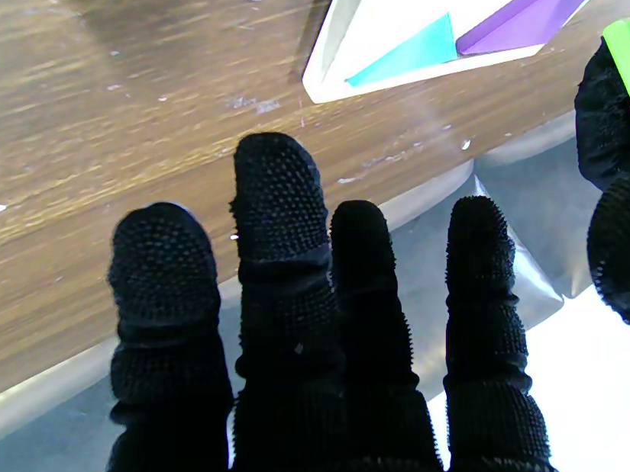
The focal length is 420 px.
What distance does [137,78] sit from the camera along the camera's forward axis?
0.130m

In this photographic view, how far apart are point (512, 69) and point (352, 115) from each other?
5.38 inches

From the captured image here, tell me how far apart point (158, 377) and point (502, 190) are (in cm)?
52.6

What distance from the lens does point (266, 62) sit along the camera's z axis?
0.494ft

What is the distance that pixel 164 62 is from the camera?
0.129 m

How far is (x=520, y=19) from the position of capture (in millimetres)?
191

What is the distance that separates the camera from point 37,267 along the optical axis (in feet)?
0.667

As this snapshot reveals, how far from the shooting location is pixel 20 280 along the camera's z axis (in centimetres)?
20.7

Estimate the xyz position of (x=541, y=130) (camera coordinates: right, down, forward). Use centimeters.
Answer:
(30.5, -14.3, 53.4)

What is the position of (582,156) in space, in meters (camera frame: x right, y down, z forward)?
(0.128, -0.038, 0.188)

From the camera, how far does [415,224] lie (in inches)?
19.36

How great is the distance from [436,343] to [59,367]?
36.2cm

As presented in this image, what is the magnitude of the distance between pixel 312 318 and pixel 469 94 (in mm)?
253

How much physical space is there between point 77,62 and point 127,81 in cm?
1.5

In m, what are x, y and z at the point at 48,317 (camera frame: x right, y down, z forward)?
(-0.160, 0.050, 0.268)

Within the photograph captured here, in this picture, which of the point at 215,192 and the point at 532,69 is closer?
the point at 215,192

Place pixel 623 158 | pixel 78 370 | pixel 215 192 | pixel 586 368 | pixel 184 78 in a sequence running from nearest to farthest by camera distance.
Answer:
pixel 184 78, pixel 623 158, pixel 215 192, pixel 78 370, pixel 586 368

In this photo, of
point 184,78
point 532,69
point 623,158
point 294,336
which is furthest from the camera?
point 532,69

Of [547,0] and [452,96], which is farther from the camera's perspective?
[452,96]

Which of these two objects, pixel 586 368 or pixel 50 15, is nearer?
pixel 50 15

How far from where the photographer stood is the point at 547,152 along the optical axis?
1.798ft

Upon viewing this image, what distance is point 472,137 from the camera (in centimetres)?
38.9

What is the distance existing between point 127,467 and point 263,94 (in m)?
0.132
